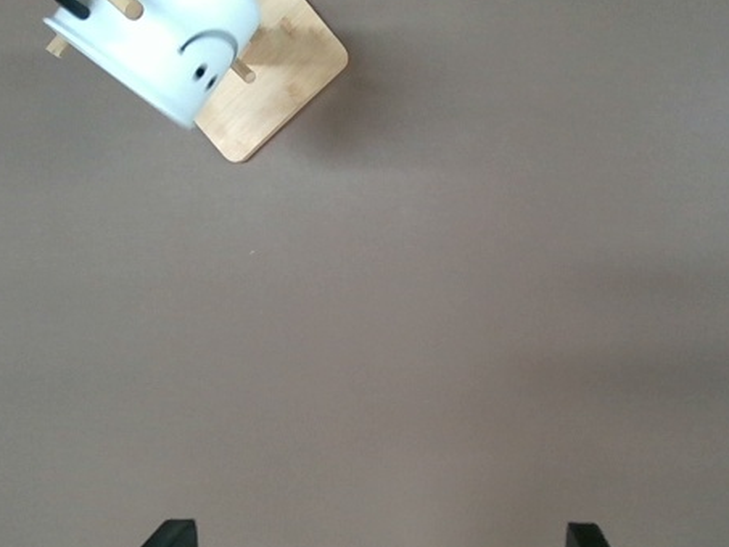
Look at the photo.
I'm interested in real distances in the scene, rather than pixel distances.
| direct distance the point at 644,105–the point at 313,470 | 51 cm |
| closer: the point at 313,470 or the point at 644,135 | The point at 644,135 |
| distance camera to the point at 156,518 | 73 cm |
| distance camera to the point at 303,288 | 67 cm |
